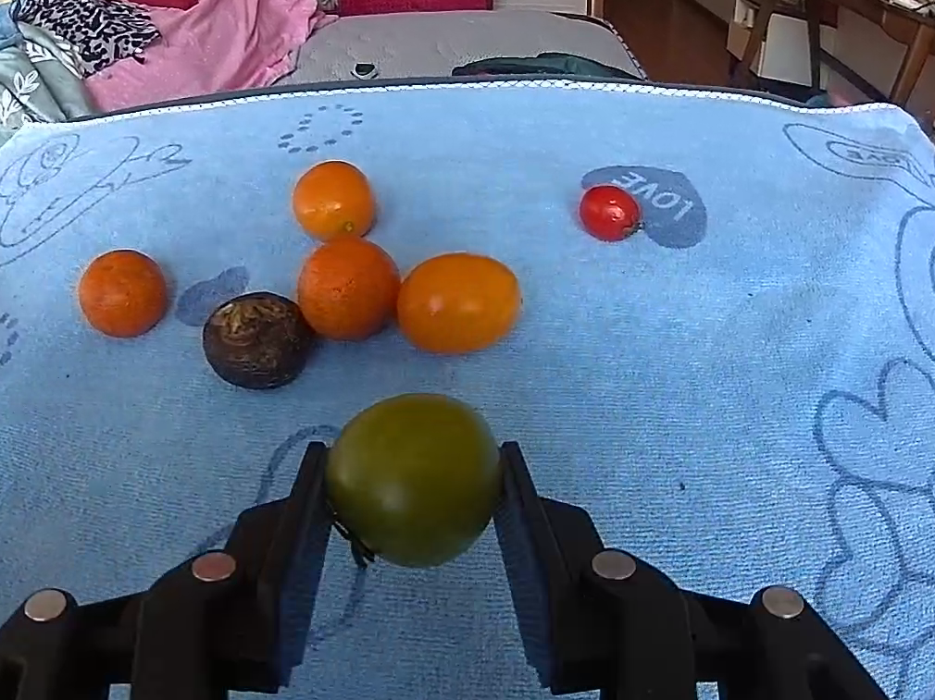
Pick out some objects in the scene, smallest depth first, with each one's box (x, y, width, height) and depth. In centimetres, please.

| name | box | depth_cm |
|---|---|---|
| orange fruit | [397, 253, 124, 100] | 19.0 |
| orange fruit | [297, 236, 103, 104] | 19.4 |
| dark brown round fruit | [203, 291, 114, 98] | 19.6 |
| orange fruit | [78, 250, 93, 88] | 21.2 |
| red cherry tomato | [579, 185, 63, 56] | 23.2 |
| orange fruit | [292, 161, 85, 79] | 24.3 |

